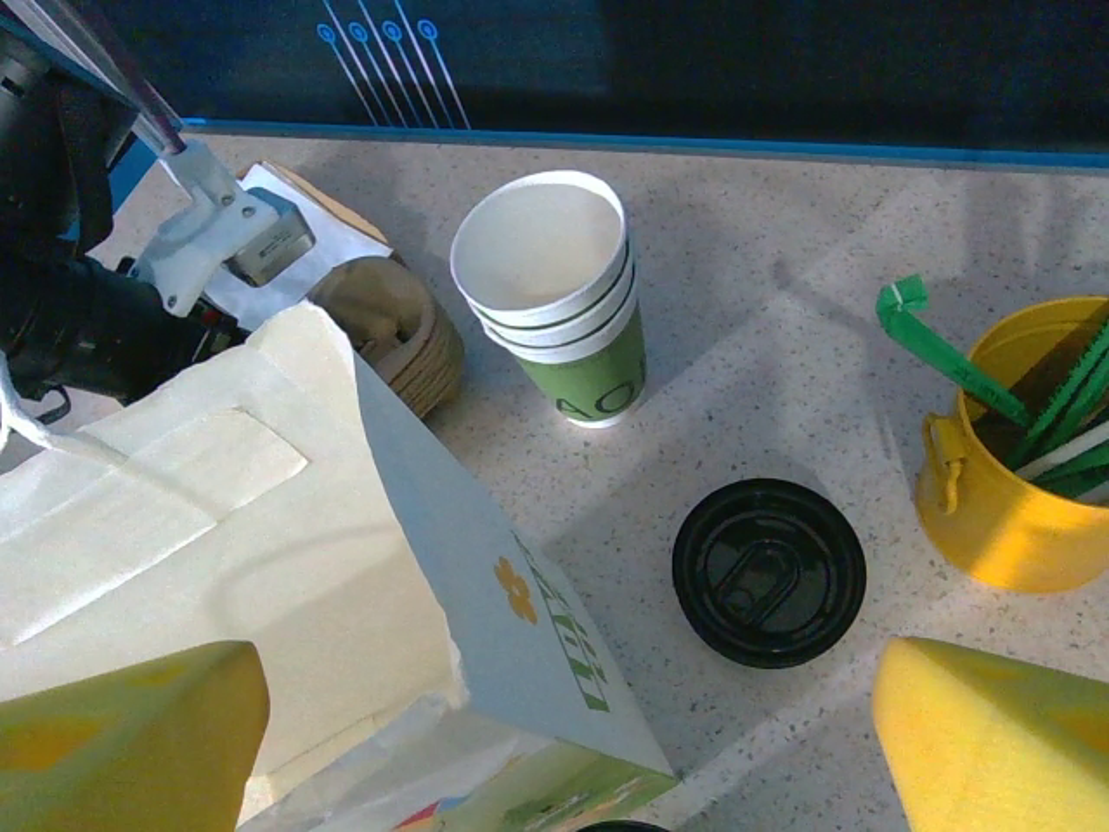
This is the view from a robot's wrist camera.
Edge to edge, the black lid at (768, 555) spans 9.0 centimeters.
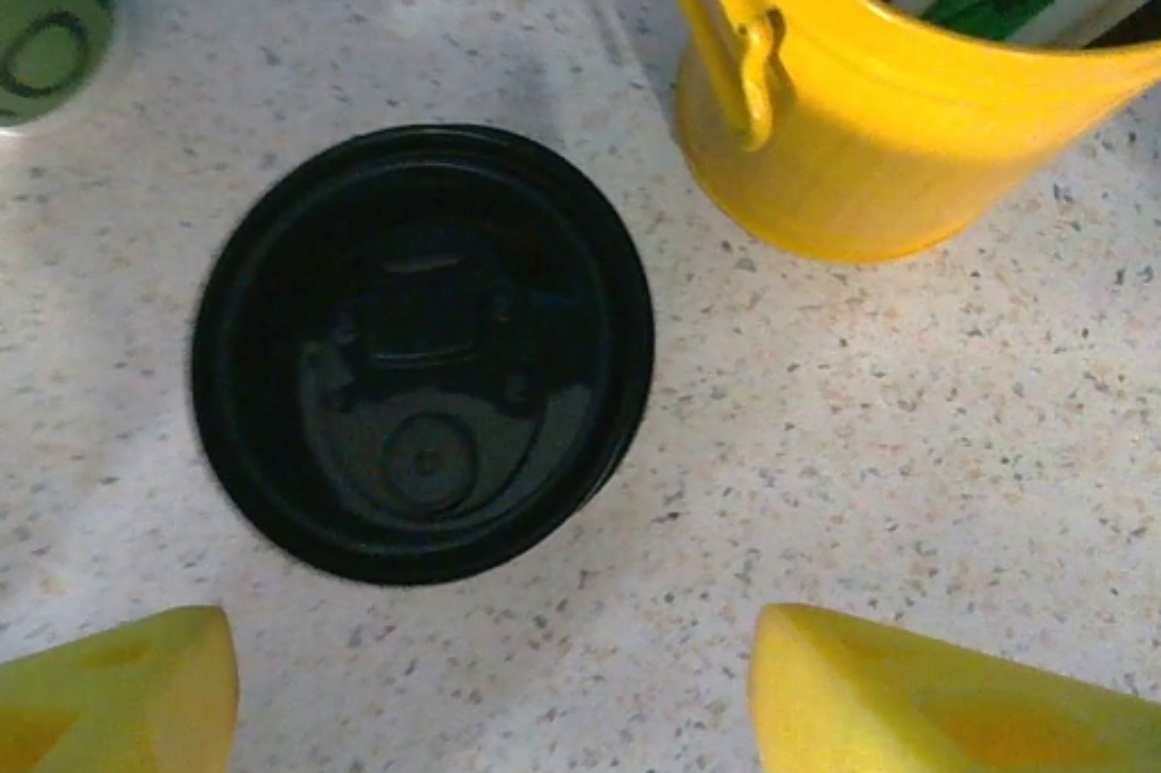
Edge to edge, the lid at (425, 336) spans 9.2 centimeters.
